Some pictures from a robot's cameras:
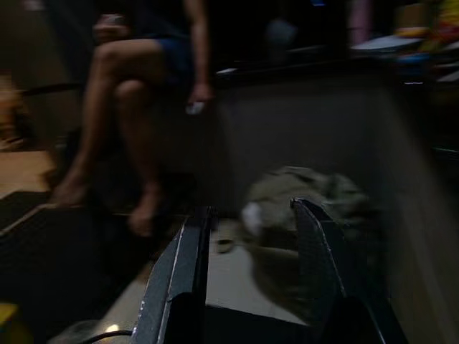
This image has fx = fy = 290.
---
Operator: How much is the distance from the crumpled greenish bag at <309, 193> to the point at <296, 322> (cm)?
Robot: 49.9 cm
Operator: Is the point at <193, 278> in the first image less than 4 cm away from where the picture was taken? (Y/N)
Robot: N
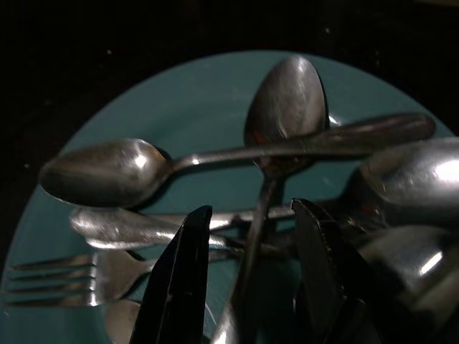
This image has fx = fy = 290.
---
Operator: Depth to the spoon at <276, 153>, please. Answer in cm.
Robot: 10.7 cm
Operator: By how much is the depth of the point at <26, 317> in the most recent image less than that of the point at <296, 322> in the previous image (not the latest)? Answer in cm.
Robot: 98.0 cm
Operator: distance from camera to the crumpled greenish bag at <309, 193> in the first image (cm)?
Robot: 102.4 cm
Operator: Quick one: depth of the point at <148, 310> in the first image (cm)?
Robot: 6.6 cm
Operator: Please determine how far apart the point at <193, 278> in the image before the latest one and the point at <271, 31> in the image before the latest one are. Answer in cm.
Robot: 129.2 cm
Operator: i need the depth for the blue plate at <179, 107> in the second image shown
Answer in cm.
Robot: 15.5 cm
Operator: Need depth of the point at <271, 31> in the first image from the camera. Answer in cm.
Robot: 120.8 cm
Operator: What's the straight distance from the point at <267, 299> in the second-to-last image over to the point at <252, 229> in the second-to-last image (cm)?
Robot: 34.3 cm
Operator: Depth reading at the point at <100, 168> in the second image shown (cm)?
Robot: 13.4 cm
